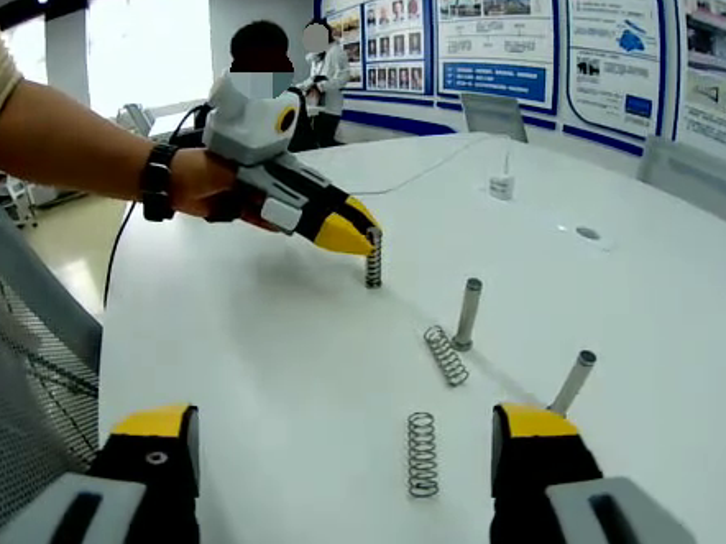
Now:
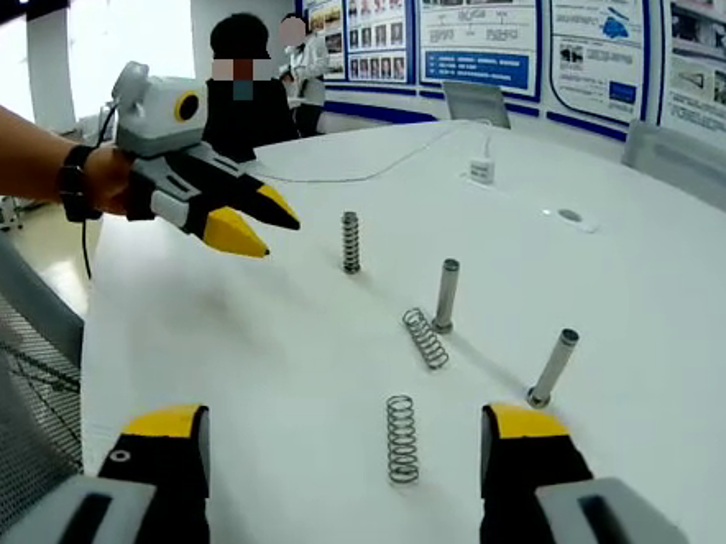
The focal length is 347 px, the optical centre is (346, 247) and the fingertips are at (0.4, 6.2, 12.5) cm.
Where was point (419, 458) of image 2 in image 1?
[439, 474]
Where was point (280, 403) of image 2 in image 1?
[299, 416]
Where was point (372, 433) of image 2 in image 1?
[391, 448]
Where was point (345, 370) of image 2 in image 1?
[366, 385]
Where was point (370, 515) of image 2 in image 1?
[386, 527]
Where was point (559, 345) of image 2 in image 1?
[577, 366]
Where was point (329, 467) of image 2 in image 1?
[348, 481]
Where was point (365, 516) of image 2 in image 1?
[381, 529]
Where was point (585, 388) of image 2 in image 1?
[601, 409]
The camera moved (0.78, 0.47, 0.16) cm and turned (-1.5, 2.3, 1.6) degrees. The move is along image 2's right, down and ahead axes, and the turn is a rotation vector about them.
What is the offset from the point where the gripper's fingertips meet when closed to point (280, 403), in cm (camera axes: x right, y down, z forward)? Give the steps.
In image 1: (299, 416)
Lens distortion: too large to triangulate
Estimated depth ≈ 19.6 cm
Right of the camera ≈ -4.1 cm
Down from the camera ≈ 9.6 cm
From the fingertips = (right, down, depth) − fingertips = (-4.1, 9.6, 19.6) − (0.4, 6.2, 12.5) = (-4.5, 3.4, 7.1) cm
Between the fingers? no
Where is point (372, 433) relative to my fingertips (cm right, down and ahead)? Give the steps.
In image 1: (391, 448)
Lens distortion: too large to triangulate
Estimated depth ≈ 17.7 cm
Right of the camera ≈ 1.4 cm
Down from the camera ≈ 10.6 cm
From the fingertips = (right, down, depth) − fingertips = (1.4, 10.6, 17.7) − (0.4, 6.2, 12.5) = (1.0, 4.4, 5.2) cm
Between the fingers? no
